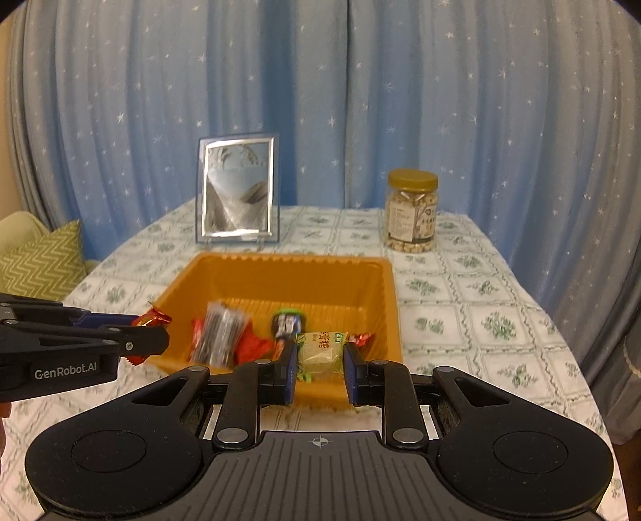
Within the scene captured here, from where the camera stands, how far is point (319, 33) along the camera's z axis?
53.2 cm

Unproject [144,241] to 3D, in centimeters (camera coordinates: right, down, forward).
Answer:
(-40.4, -8.2, 60.7)

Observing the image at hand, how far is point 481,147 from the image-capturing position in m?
0.67

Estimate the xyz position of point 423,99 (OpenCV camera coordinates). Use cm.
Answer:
(26.2, -44.8, 62.9)

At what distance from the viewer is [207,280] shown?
16.27 inches

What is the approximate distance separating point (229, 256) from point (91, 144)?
0.96 meters

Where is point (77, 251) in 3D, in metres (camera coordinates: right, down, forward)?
(-0.839, -0.089, 0.789)

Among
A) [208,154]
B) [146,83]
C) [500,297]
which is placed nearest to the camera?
[500,297]

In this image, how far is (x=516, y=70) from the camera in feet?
1.79

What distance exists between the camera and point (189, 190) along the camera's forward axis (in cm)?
84.5

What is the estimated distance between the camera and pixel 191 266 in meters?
0.39

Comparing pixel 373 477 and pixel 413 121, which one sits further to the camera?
pixel 413 121

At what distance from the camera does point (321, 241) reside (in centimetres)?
58.3

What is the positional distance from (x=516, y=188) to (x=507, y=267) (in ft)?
1.42

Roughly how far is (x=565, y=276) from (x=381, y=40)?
1029mm

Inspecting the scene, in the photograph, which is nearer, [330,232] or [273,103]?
[330,232]

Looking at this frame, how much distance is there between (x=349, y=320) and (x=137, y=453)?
1.147 ft

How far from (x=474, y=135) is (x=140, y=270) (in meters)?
0.81

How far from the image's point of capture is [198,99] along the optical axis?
68.7 cm

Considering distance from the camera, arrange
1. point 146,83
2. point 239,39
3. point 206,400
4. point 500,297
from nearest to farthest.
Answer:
1. point 206,400
2. point 500,297
3. point 239,39
4. point 146,83

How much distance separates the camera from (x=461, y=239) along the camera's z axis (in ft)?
1.89

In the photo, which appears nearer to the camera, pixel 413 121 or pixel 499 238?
pixel 413 121

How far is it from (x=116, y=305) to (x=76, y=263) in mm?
615
